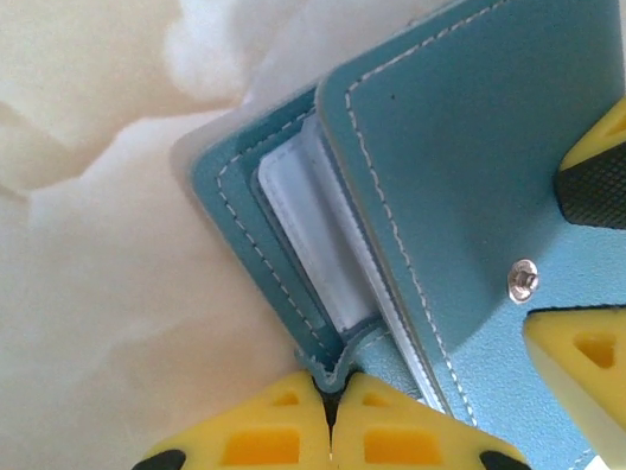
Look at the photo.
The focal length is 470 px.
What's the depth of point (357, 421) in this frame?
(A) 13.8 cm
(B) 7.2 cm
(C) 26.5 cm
B
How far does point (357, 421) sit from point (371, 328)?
2.1 cm.
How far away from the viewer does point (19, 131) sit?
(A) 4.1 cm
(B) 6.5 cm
B
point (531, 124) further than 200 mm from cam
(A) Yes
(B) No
B
